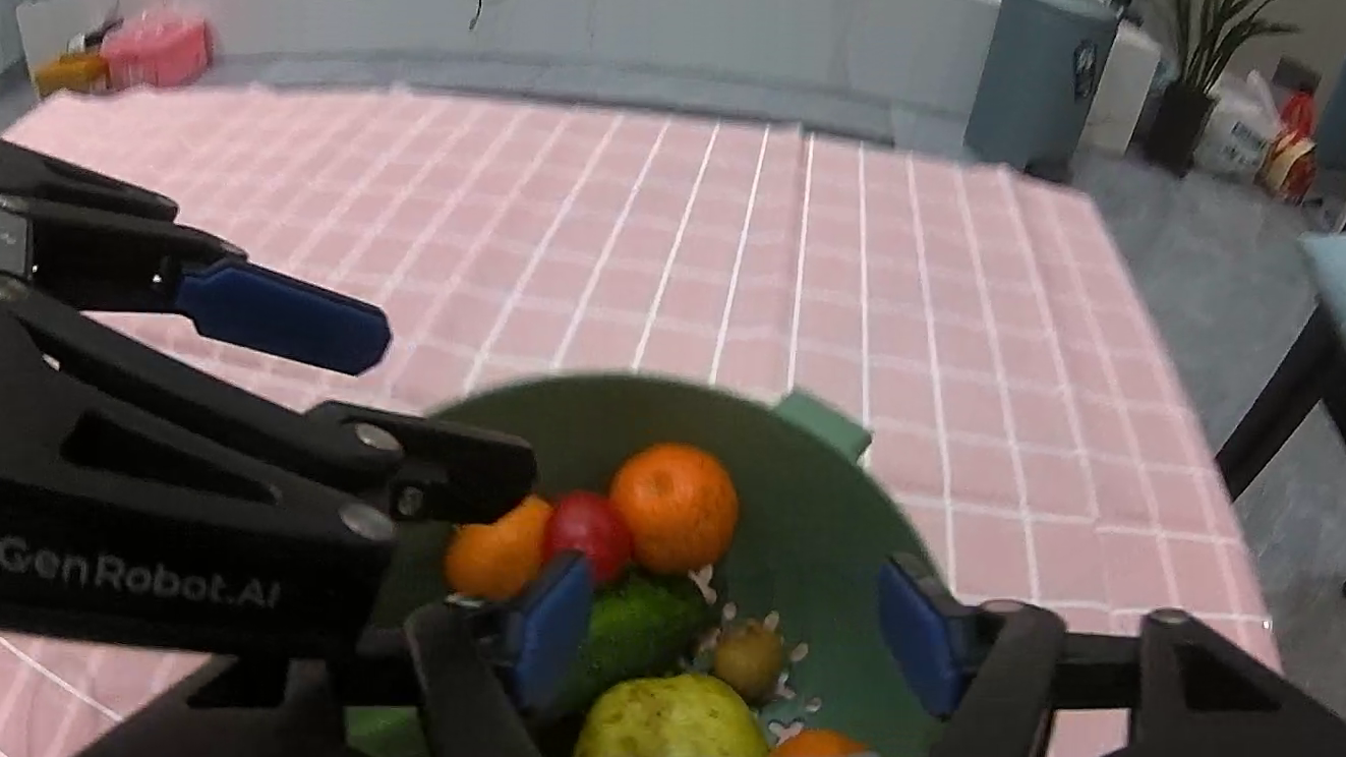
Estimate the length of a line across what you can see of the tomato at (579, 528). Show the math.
True size ≈ 2.8 cm
Endpoints: (551, 513), (630, 558)
Size in pixels = √((630 − 551)² + (558 − 513)²) = 91 px
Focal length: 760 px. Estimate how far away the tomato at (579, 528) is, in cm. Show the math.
Distance = focal length × true size ÷ size in pixels = 760 × 2.8 ÷ 91 = 23.4 cm
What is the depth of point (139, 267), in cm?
11.0
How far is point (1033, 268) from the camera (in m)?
0.47
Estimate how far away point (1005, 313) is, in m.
0.43
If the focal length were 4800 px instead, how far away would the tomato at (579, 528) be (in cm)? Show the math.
Distance = focal length × true size ÷ size in pixels = 4800 × 2.8 ÷ 91 = 147.7 cm
